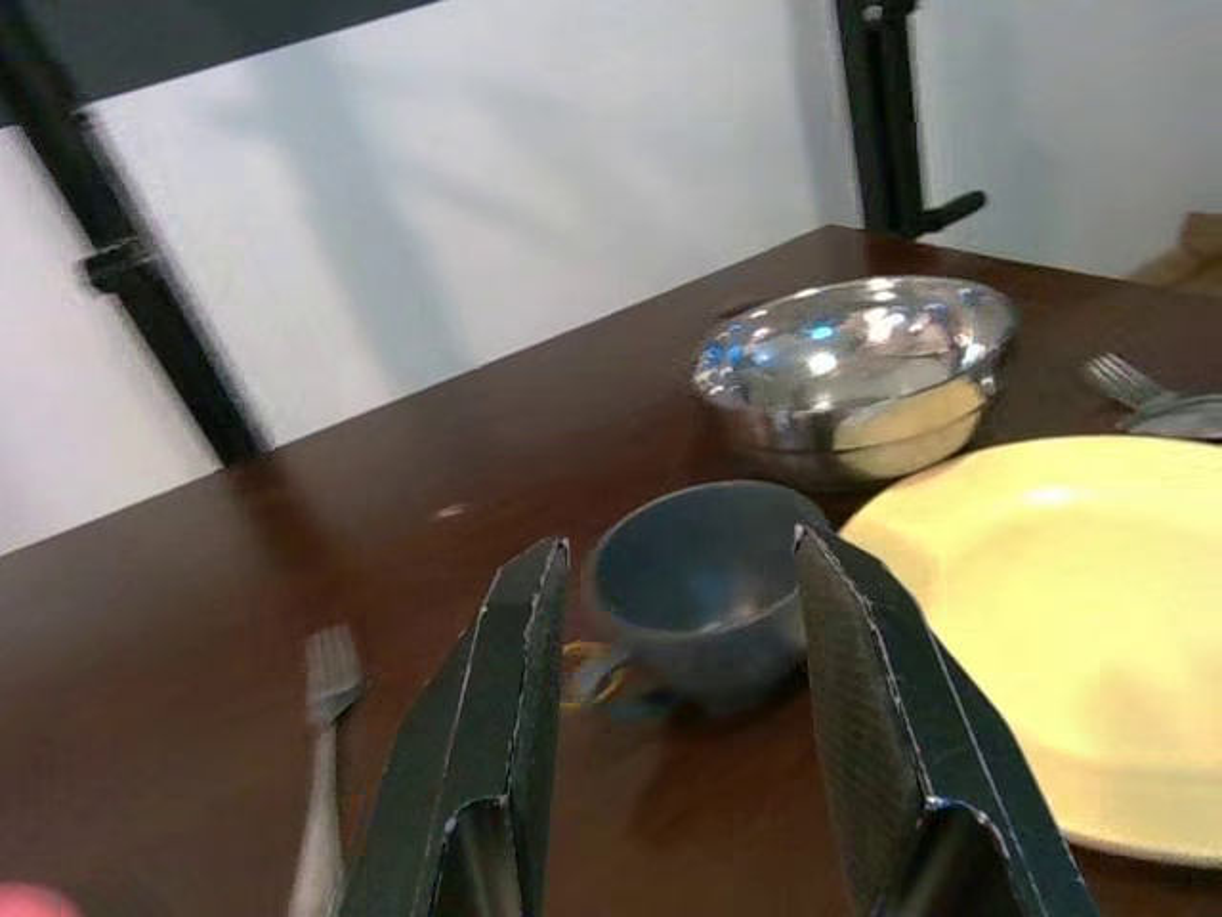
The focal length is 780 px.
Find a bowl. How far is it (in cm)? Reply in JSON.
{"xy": [854, 383], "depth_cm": 43.0}
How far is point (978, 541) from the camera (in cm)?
33.3
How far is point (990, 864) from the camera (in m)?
0.062
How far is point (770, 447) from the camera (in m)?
0.360
